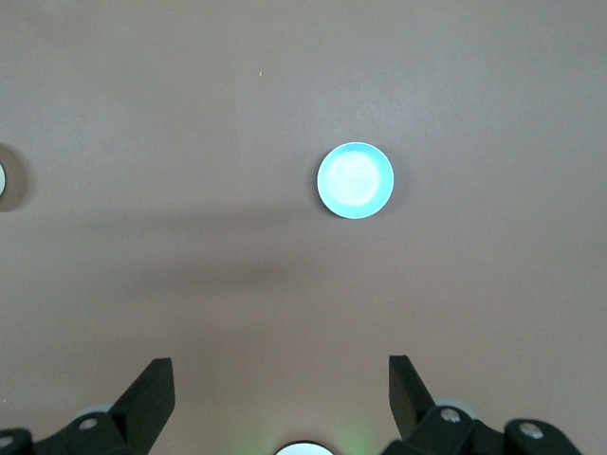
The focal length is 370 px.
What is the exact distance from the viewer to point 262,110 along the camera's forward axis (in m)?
0.60

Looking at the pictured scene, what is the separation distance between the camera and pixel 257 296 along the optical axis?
66.3 cm

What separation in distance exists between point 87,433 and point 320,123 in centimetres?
55.8

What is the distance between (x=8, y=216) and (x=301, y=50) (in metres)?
0.59

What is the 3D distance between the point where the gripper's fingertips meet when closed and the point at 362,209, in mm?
470

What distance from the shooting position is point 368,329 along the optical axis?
66.8 centimetres

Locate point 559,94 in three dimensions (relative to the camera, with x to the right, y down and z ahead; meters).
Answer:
(0.403, -0.215, 0.579)

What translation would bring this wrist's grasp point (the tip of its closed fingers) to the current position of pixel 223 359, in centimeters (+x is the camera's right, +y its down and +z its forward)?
(-14.5, 18.7, 52.5)

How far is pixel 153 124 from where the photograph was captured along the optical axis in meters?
0.61

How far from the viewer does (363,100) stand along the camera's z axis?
592 mm

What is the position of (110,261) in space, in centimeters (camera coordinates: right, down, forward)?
(-35.3, 5.8, 65.9)

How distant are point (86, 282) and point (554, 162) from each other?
84.2 centimetres

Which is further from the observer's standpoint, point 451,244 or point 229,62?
point 451,244

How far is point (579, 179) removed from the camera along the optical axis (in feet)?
1.98

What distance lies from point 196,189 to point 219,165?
57 mm

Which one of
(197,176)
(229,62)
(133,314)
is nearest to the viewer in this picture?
(229,62)

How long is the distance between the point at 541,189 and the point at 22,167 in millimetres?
887

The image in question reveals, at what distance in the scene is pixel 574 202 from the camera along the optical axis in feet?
2.00

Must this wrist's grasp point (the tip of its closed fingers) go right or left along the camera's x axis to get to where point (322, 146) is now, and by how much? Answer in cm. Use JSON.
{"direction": "right", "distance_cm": 3.9}

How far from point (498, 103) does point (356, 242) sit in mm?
320

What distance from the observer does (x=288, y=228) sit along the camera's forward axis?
63.7 centimetres

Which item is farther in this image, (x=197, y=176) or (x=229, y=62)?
(x=197, y=176)

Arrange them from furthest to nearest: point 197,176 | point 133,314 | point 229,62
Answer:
point 133,314 > point 197,176 > point 229,62

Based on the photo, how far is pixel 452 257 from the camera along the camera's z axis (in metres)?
0.64

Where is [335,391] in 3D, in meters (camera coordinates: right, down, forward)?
(0.056, 0.308, 0.694)

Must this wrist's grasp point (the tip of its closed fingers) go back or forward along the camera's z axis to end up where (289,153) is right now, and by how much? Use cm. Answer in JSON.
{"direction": "forward", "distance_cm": 44.9}

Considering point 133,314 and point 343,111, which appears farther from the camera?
point 133,314
